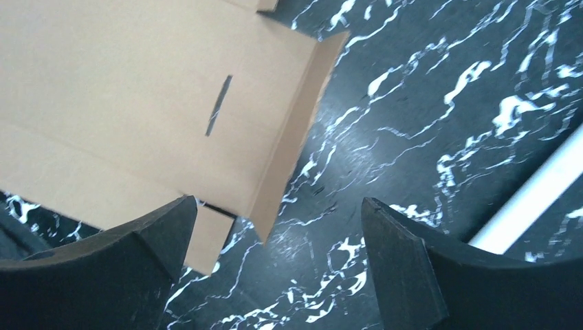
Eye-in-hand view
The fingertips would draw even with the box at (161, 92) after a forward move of 151 millimeters.
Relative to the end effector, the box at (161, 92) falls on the left.
